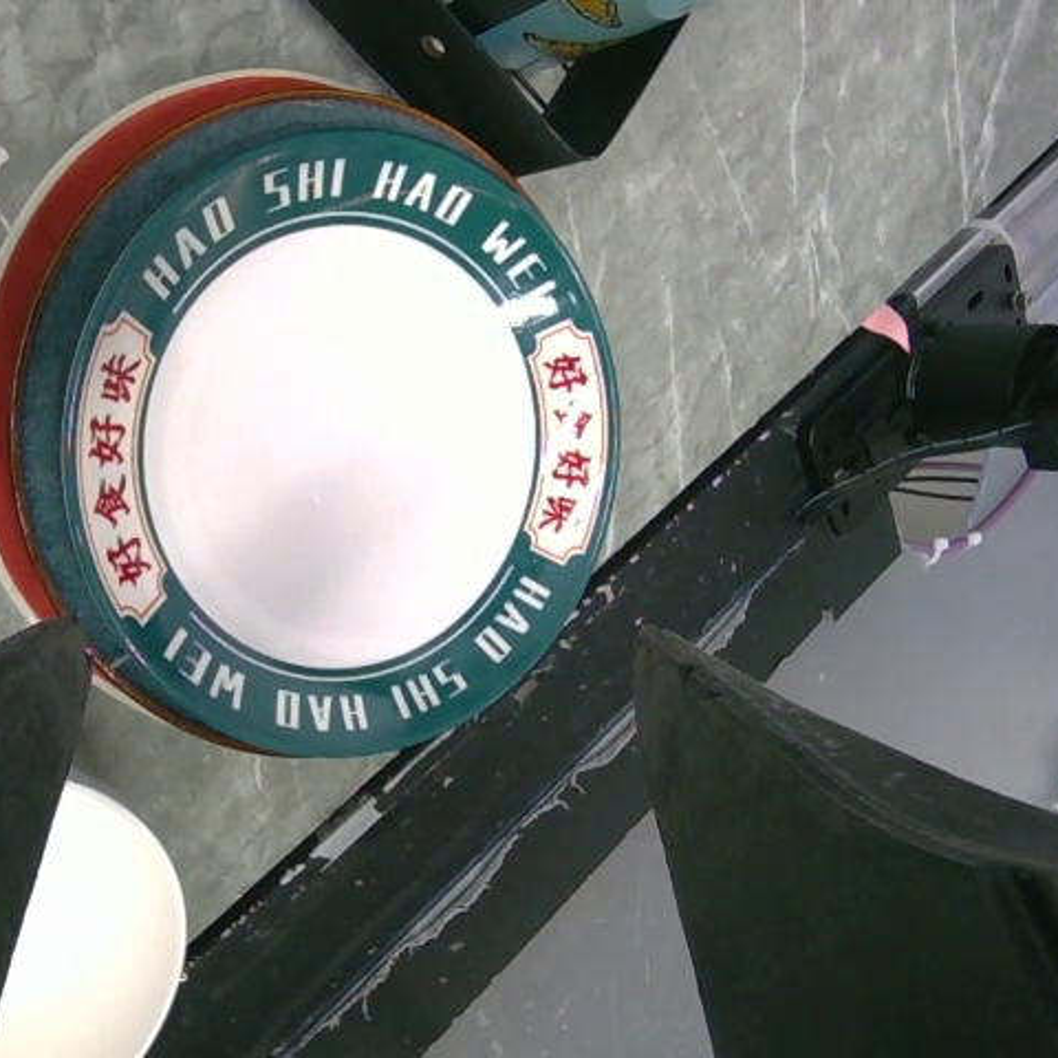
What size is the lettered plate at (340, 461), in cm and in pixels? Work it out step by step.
Physical size ≈ 19.6 cm
Opposite edges: (339, 133), (339, 754)
Size in the image = 754 − 133 = 621 px
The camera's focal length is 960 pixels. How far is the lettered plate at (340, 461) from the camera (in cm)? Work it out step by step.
Depth = focal length × physical size / size in the image = 960 × 19.6 / 621 = 30.3 cm
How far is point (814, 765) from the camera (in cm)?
8.9
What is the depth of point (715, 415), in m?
0.448
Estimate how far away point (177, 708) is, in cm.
28.5
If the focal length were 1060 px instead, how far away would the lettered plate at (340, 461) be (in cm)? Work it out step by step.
Depth = focal length × physical size / size in the image = 1060 × 19.6 / 621 = 33.5 cm
